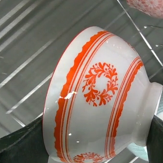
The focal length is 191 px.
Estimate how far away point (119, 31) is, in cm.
26.5
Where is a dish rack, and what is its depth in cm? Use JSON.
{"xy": [7, 69], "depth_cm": 24.7}
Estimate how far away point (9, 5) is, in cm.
22.9
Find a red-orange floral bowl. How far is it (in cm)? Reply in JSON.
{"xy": [94, 103], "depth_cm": 11.2}
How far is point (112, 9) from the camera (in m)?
0.255
